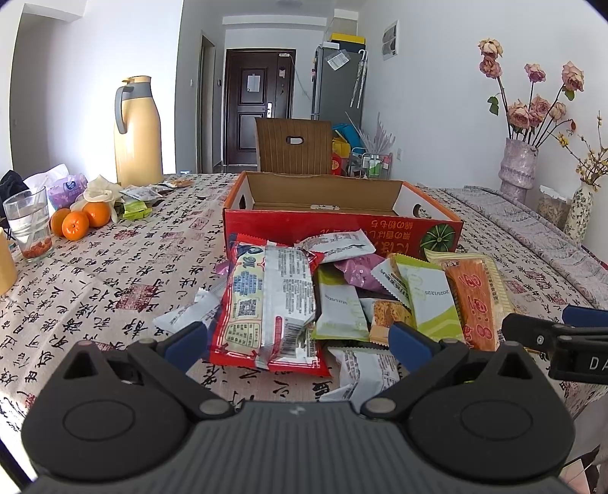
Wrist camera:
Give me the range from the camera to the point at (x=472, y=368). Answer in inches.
About 3.0 inches.
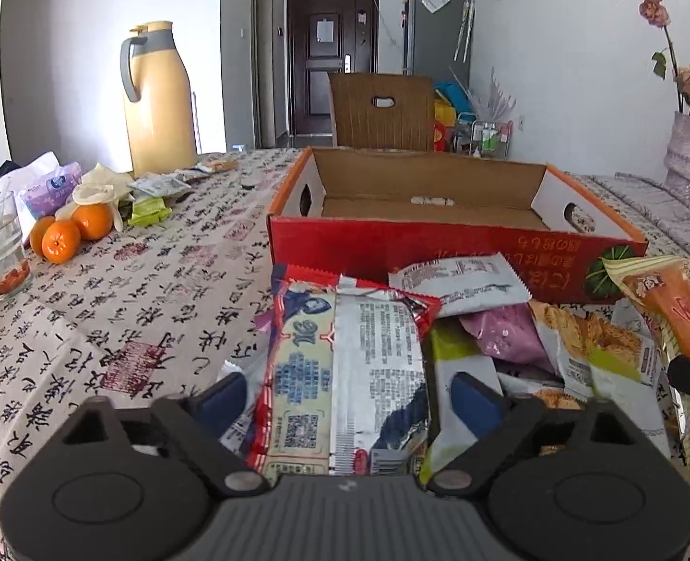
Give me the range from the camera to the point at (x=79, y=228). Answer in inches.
About 13.7 inches.
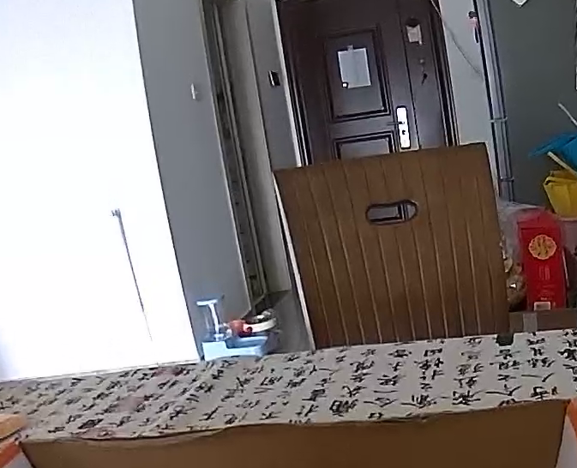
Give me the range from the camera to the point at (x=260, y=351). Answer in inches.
About 112.1 inches.
